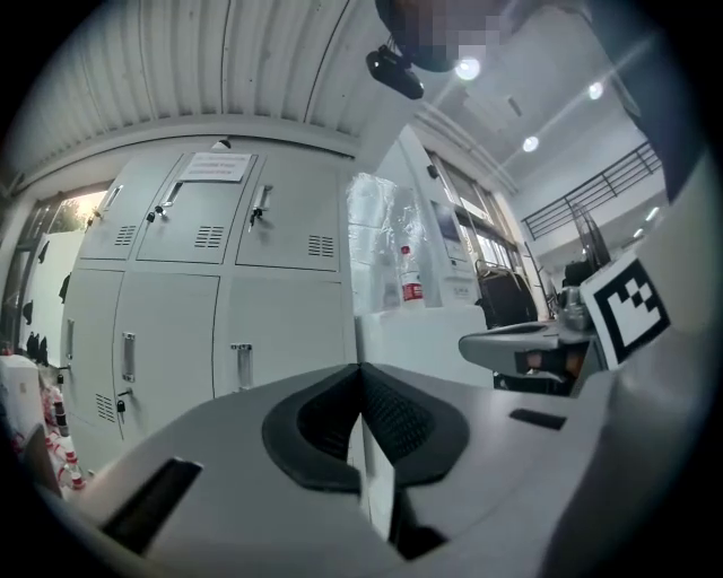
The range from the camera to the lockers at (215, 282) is 31 cm.
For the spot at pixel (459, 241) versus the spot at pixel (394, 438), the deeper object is the spot at pixel (459, 241).
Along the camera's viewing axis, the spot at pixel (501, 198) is 386 cm out.
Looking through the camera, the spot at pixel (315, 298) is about 40 cm away.
